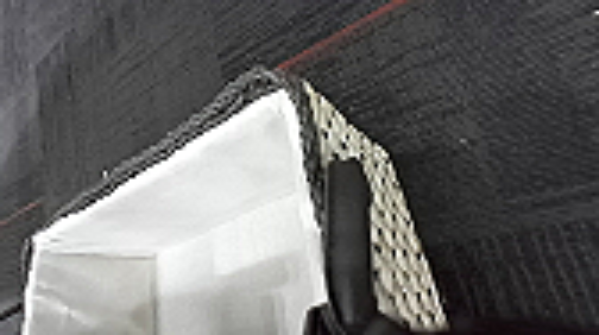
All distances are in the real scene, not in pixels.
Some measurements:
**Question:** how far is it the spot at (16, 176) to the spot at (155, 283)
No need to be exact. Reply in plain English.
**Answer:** Best guess: 728 mm.

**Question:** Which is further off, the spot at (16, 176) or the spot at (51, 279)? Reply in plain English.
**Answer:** Probably the spot at (16, 176).

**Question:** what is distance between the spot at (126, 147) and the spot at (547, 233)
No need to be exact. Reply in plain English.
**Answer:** Approximately 612 mm.

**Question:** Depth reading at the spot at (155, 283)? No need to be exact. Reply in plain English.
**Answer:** Maybe 437 mm.

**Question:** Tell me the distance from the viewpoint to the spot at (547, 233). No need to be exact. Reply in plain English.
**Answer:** About 248 mm from the camera.

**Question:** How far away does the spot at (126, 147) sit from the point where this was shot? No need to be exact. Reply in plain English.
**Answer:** Depth: 575 mm.

